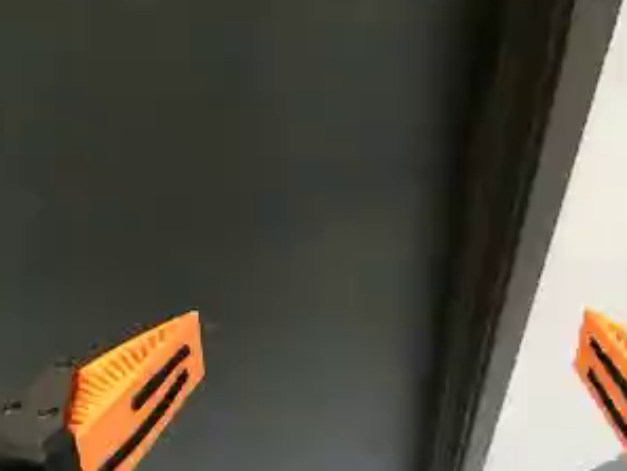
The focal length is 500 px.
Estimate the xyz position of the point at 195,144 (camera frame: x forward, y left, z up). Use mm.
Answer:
(400, 90, 71)

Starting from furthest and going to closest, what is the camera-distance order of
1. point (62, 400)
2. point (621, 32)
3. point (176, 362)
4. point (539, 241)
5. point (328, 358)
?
point (328, 358) → point (539, 241) → point (621, 32) → point (176, 362) → point (62, 400)

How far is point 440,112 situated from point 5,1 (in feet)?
1.031

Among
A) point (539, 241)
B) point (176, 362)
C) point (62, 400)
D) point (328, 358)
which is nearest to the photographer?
point (62, 400)

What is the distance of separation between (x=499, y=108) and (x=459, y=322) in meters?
0.273

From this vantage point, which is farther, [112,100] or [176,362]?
[112,100]

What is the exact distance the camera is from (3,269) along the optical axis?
0.432m

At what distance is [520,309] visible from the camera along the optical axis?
0.494m

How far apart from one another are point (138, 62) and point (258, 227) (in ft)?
0.557

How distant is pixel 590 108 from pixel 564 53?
0.056m

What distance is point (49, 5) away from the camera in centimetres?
32.2

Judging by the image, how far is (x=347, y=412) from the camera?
0.687m

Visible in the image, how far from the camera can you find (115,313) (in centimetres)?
49.1

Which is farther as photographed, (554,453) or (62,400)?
(554,453)

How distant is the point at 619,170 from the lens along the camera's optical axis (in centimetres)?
41.1

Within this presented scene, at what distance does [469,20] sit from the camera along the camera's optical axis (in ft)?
1.247

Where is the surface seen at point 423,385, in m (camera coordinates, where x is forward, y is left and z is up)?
(0.694, -0.153, -0.206)

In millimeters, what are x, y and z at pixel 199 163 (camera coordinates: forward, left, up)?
(411, 89, 58)

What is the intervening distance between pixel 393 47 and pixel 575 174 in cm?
18.6

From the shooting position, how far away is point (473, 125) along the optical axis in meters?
0.431

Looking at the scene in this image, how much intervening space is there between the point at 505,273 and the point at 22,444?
16.56 inches

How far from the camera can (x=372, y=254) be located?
51.5cm
